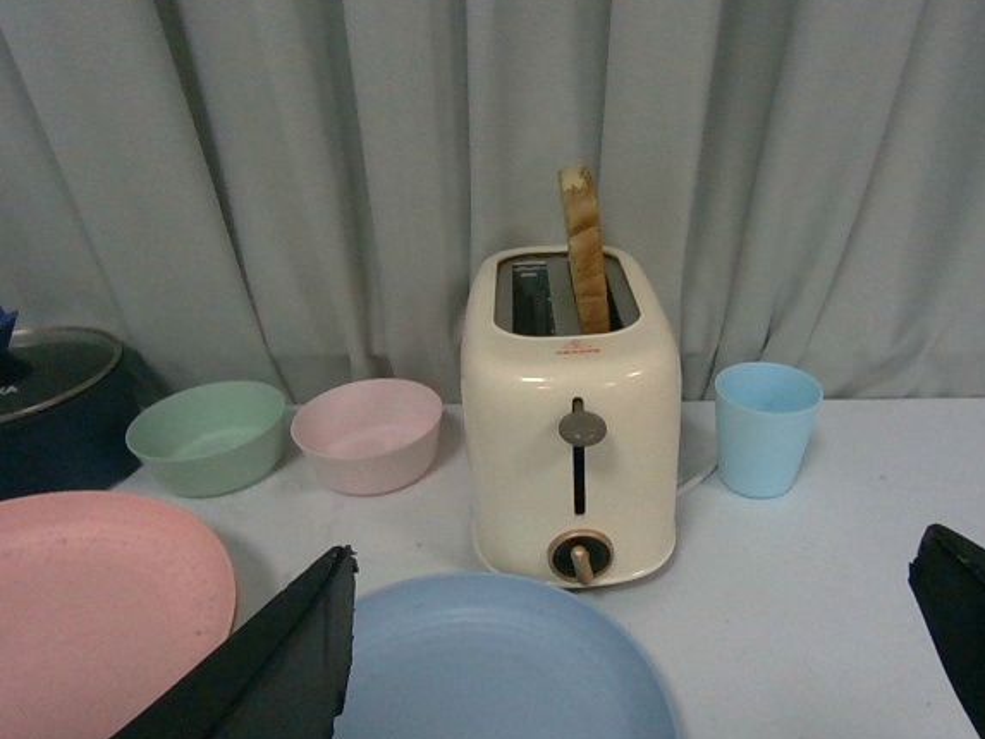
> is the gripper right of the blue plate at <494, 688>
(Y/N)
Y.
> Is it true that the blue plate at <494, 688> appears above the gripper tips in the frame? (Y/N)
N.
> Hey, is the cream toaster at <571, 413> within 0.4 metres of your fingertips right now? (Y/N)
Y.
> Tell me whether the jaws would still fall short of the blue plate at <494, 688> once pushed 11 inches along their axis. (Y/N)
N.
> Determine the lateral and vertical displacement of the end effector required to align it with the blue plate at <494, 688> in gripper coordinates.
Left: 0.039 metres, down: 0.252 metres.
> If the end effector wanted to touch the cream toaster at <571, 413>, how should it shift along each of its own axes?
Right: 0.002 metres, down: 0.113 metres, forward: 0.224 metres.
